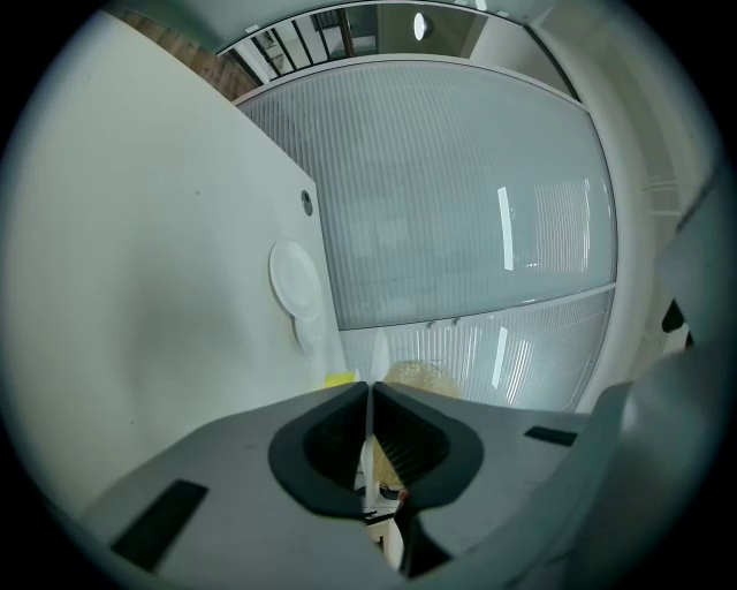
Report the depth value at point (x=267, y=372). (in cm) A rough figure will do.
~21 cm
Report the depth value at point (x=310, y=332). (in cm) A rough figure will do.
~34 cm
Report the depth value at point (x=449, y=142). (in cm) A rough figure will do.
~45 cm
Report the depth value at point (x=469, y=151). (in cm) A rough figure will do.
~45 cm
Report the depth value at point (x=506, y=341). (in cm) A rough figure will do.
~59 cm
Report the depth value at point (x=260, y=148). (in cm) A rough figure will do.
~20 cm
